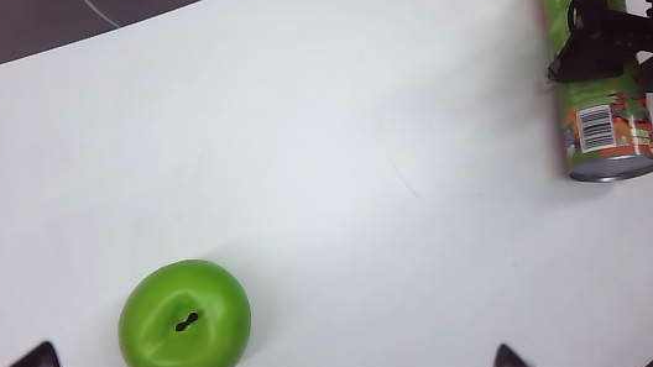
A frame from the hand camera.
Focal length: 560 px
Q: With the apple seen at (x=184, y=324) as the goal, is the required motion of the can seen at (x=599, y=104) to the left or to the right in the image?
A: left
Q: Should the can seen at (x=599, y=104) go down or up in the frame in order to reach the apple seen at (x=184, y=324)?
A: down
